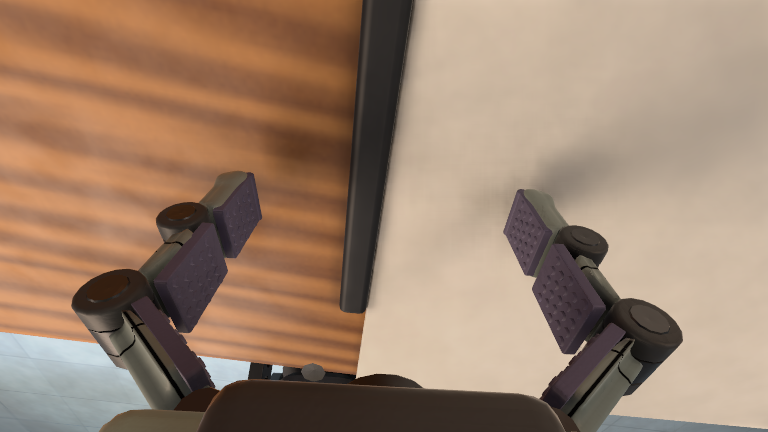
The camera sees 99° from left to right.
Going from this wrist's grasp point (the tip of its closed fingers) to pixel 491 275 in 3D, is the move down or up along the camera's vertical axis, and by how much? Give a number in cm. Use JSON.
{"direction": "down", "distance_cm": 3.8}

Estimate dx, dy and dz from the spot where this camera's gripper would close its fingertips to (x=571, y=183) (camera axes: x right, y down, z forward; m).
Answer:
(0.081, -0.008, 0.003)

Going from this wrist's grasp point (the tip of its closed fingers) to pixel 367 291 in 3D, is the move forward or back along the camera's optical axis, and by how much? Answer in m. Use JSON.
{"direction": "forward", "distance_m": 0.041}

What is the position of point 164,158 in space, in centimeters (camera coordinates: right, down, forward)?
(-9.6, -2.5, 14.5)

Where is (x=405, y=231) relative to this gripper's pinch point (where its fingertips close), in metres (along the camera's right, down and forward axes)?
(0.010, 0.013, 0.021)

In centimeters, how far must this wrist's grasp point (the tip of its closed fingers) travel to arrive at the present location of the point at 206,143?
8.0

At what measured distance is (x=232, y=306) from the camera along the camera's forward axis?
7.94 inches

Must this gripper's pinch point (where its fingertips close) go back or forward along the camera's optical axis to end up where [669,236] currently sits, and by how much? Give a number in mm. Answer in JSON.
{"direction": "forward", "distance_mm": 19}

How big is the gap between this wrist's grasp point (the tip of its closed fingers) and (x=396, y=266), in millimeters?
48

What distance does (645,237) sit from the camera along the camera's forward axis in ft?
0.522

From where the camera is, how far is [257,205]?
0.138m

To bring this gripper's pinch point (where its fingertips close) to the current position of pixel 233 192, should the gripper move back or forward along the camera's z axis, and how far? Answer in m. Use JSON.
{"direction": "back", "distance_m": 0.020}

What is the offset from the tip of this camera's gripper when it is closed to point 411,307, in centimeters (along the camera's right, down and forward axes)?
(1.6, 5.9, 5.3)

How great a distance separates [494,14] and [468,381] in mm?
229

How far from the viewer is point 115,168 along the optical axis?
148 millimetres

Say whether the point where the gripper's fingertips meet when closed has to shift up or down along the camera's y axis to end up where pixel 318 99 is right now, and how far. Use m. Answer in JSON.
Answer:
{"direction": "up", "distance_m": 0.040}

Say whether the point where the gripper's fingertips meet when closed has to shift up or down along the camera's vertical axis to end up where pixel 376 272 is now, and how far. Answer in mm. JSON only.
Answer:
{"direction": "down", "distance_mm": 36}

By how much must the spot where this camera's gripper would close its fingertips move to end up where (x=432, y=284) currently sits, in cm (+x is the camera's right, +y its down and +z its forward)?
(2.6, 4.4, 4.2)

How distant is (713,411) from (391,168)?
32.4 centimetres

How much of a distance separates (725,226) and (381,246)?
162 millimetres
